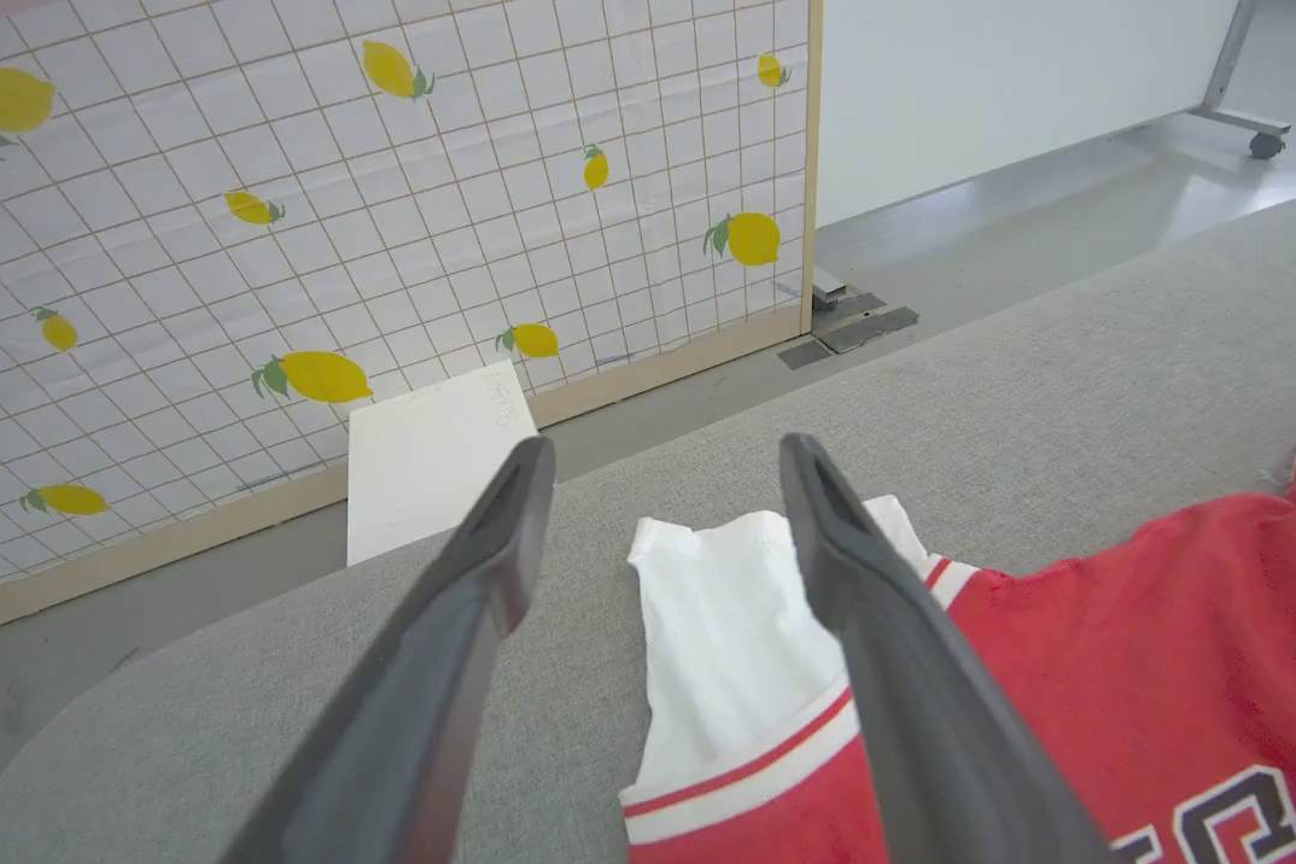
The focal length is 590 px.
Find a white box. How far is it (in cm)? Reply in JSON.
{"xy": [435, 476], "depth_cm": 66.2}
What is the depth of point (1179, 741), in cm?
18.8
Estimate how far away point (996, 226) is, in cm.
116.0
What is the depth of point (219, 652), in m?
0.303
